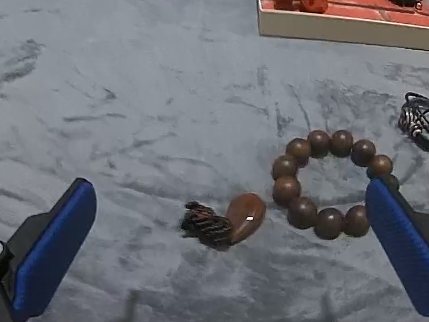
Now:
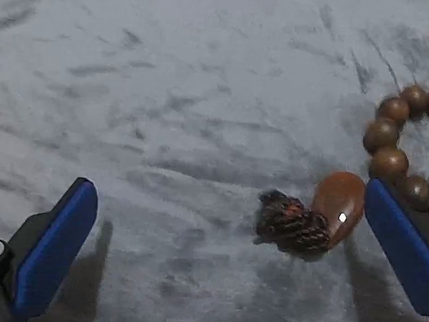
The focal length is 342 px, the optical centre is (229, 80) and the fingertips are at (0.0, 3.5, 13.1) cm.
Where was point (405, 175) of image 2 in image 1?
[298, 196]
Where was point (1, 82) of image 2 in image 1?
[12, 125]
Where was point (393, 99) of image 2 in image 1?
[298, 141]
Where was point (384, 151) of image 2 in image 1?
[281, 179]
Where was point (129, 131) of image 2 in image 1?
[105, 163]
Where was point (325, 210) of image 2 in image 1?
[233, 218]
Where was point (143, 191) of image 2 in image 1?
[112, 202]
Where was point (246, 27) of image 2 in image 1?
[196, 86]
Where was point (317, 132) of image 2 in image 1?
[237, 165]
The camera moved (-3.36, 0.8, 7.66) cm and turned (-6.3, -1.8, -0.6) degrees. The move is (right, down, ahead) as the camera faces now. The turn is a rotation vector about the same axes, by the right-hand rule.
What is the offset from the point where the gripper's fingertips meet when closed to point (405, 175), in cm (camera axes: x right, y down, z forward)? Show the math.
Match in image 1: (298, 196)
Lens distortion: too large to triangulate
Depth ~ 14.6 cm
Right of the camera ~ 8.6 cm
Down from the camera ~ 4.6 cm
Offset = (right, down, depth) - fingertips = (8.6, 4.6, 14.6) - (0.0, 3.5, 13.1) = (8.6, 1.1, 1.5) cm
Between the fingers? no
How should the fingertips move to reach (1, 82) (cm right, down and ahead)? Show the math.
Match in image 1: (12, 125)
Lens distortion: too large to triangulate
Depth ~ 19.4 cm
Right of the camera ~ -15.4 cm
Down from the camera ~ 0.2 cm
Offset = (right, down, depth) - fingertips = (-15.4, 0.2, 19.4) - (0.0, 3.5, 13.1) = (-15.4, -3.3, 6.3) cm
Between the fingers? no
